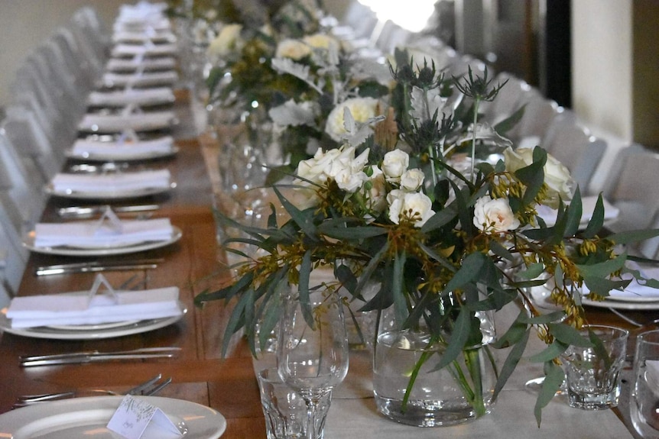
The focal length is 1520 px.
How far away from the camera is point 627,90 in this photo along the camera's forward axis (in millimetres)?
9331

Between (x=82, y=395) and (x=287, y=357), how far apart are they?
0.53 metres

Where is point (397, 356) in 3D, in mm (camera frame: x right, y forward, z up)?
(96, 2132, -193)

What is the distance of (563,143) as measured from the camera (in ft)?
17.4

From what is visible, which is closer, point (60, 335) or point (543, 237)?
point (543, 237)

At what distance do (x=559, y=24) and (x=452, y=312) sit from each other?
30.5 ft

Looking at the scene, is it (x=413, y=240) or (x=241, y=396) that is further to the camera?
(x=241, y=396)

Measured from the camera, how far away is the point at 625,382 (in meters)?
2.32

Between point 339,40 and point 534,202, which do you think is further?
point 339,40

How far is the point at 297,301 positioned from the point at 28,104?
516 cm

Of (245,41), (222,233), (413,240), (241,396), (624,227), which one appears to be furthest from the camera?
(245,41)

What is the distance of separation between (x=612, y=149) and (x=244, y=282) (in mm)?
7633

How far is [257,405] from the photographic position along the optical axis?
231 cm

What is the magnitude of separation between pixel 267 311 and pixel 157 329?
0.91m

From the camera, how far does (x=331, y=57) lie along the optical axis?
3444 millimetres

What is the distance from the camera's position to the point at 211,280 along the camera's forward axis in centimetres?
323

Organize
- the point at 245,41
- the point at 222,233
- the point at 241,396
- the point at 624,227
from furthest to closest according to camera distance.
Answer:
the point at 245,41
the point at 624,227
the point at 222,233
the point at 241,396

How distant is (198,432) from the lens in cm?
206

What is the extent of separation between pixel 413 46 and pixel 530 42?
8.03 m

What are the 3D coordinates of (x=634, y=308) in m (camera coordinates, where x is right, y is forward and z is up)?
(0.55, 2.75, -0.16)

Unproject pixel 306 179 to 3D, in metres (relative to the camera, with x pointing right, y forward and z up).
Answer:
(-0.03, 2.05, 0.05)

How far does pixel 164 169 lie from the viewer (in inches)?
199

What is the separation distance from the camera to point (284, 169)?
331 centimetres
